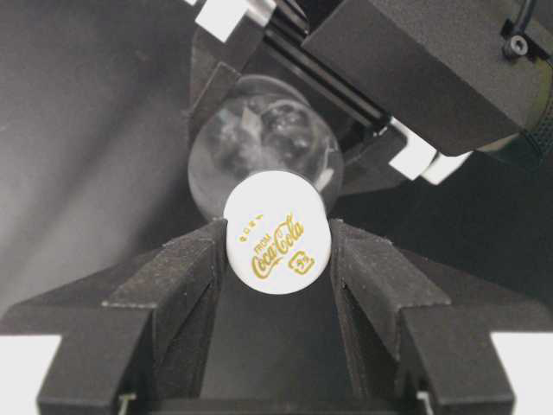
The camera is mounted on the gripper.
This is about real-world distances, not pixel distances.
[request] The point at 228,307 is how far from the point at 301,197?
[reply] roughly 0.225 metres
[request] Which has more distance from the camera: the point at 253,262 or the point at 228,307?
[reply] the point at 228,307
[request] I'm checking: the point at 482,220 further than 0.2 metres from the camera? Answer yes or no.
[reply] yes
